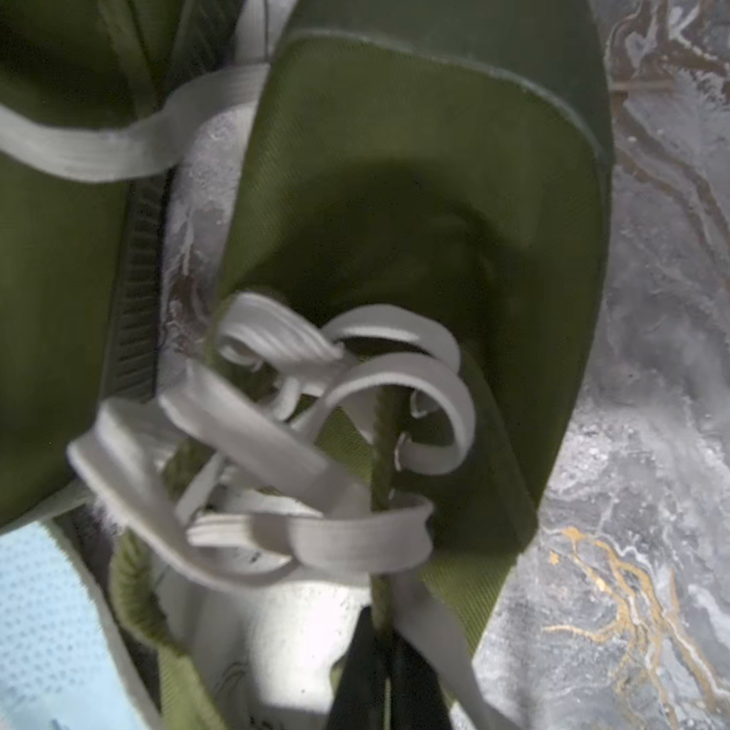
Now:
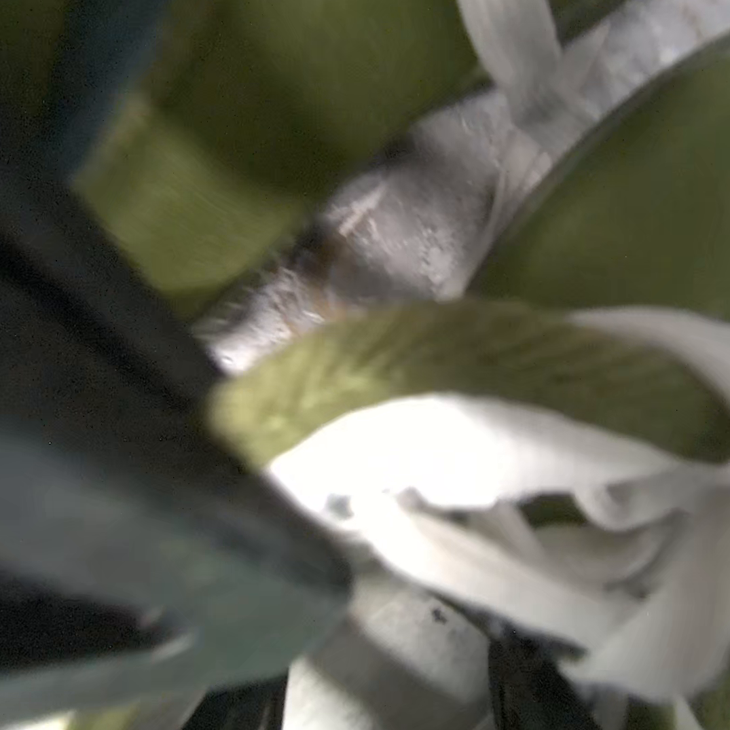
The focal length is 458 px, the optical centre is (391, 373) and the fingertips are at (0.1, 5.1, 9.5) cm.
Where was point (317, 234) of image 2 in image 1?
[173, 285]
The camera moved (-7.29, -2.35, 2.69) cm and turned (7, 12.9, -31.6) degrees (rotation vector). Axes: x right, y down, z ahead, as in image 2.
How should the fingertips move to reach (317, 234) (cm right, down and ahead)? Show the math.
Match in image 1: (173, 285)
Lens distortion: small
Without the rotation = (173, 285) rotated by (-7, -12.9, 31.6) degrees = (121, 193)
Disparity in x = 121 - 317 = -196 px
Pixels from centre = 121 - 391 = -270 px
Depth = (focal length * move right - pixels from centre * move ahead) / disparity = (458 * (-7.29) - (-270) * 2.69) / (-196) = (-3338.82 - (-726.3)) / (-196) = -2612.52 / (-196) = 13.3 cm
Right of the camera: about -2.1 cm
Down from the camera: about -3.8 cm
From the fingertips = (right, down, depth) - fingertips = (-2.1, -3.8, 13.3) - (0.1, 5.1, 9.5) = (-2.2, -8.9, 3.8) cm
Between the fingers? no
